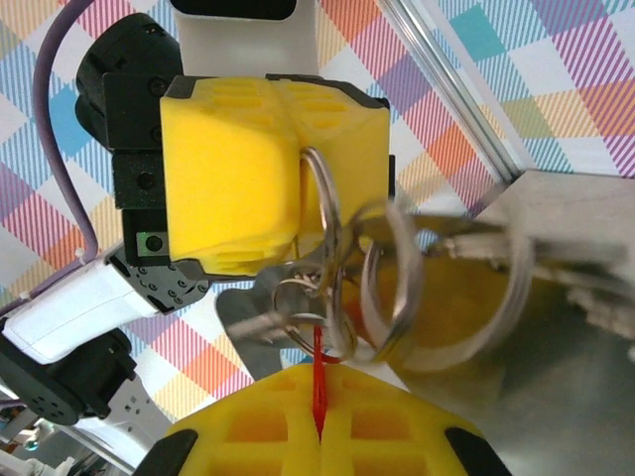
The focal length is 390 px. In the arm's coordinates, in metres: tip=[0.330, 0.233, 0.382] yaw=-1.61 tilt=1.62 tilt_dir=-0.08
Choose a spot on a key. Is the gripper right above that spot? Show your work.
Key: at (317, 372)
Where the gripper would land: (319, 386)
Error right in the image ≈ 0.007 m
Error up in the image ≈ -0.009 m (measured parallel to the ground, though from here the point appears above the landing spot)
Image right, in the arm's axes = (cos(yaw), sin(yaw)) = (cos(-1.61), sin(-1.61)) = (-0.039, -0.999)
Image up, in the arm's axes = (-sin(yaw), cos(yaw)) = (0.999, -0.039)
Move = error right * image right + error up * image up = 0.007 * (-0.039, -0.999) + (-0.009) * (0.999, -0.039) = (-0.009, -0.007) m
Target = tip + move = (0.330, 0.233) + (-0.009, -0.007) = (0.321, 0.226) m
Distance to move = sqrt((-0.009)^2 + (-0.007)^2) = 0.011 m
Lined up (within 0.02 m)? 0.011 < 0.02, so yes
